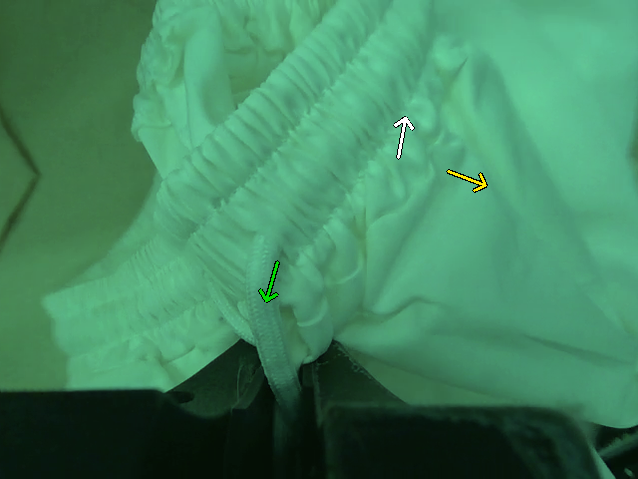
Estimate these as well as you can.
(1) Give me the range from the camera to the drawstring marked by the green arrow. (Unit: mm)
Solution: 91
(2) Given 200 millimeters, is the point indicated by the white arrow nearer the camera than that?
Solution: yes
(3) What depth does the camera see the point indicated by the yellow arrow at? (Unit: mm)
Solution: 120
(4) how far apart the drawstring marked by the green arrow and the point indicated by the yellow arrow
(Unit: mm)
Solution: 71
